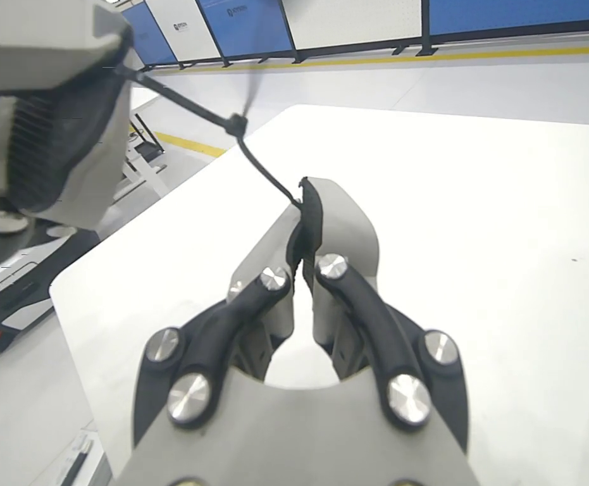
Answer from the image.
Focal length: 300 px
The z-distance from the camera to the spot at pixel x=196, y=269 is 39 cm.
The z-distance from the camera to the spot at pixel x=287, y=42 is 259 cm.
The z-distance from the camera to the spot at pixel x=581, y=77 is 128 cm.
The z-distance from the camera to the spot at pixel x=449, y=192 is 33 cm.
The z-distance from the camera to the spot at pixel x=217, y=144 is 202 cm.
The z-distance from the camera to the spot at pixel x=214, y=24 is 292 cm.
